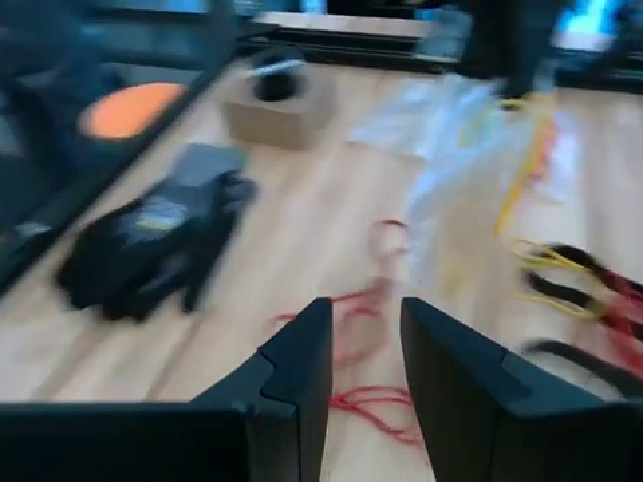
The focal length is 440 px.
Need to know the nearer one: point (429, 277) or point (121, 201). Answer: point (429, 277)
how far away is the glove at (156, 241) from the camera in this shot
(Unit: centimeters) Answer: 40.9
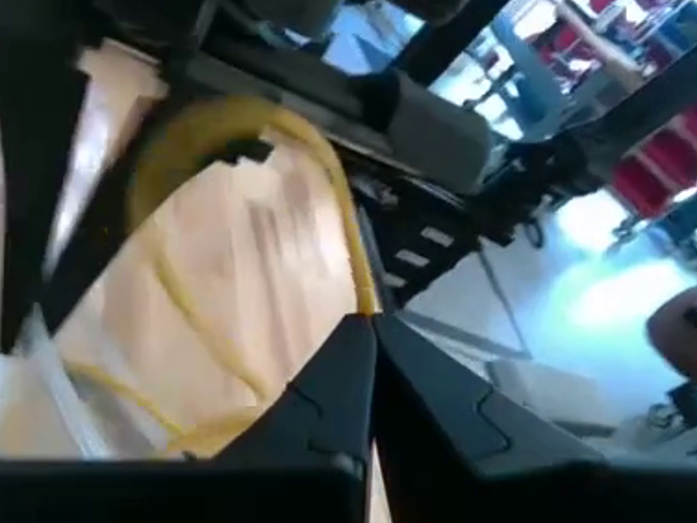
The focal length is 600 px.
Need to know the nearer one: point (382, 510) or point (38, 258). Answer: point (38, 258)
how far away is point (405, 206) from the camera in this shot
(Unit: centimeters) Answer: 67.0
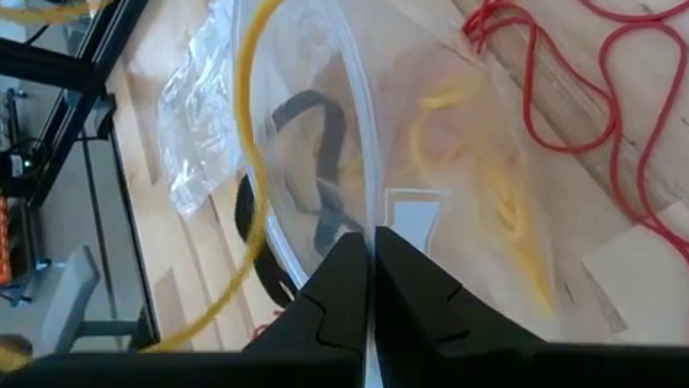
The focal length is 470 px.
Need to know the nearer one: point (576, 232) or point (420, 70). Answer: point (576, 232)
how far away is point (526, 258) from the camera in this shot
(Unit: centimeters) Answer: 22.4
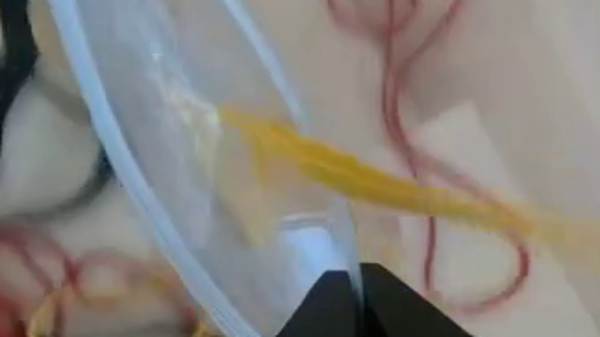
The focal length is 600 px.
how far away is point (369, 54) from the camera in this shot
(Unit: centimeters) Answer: 22.9
